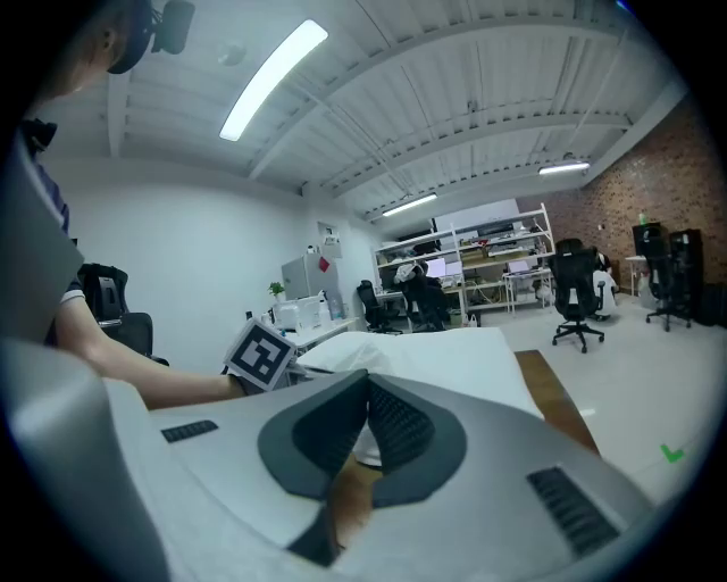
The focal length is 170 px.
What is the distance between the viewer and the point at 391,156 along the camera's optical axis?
2.170 metres

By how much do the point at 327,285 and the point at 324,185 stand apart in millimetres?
1851

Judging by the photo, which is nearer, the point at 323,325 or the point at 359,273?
the point at 323,325

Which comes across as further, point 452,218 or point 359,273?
point 452,218

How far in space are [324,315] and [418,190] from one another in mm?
3497

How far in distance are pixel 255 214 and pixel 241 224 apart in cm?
24.9

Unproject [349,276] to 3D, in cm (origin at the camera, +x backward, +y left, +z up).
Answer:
(-298.5, 29.8, 22.5)

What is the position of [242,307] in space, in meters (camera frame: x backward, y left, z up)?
(-1.628, 1.359, -0.198)

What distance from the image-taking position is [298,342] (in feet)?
3.322

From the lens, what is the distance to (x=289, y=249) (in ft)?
7.319

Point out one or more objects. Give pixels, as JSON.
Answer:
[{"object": "pillow", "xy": [444, 357]}]

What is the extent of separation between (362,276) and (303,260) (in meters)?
1.950

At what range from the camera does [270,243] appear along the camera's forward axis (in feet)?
6.589

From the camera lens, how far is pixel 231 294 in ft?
5.066

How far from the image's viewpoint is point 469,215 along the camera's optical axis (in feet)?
16.326

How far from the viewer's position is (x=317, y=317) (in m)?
1.378

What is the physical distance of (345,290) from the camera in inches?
112.17

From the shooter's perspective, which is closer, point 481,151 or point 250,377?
point 250,377
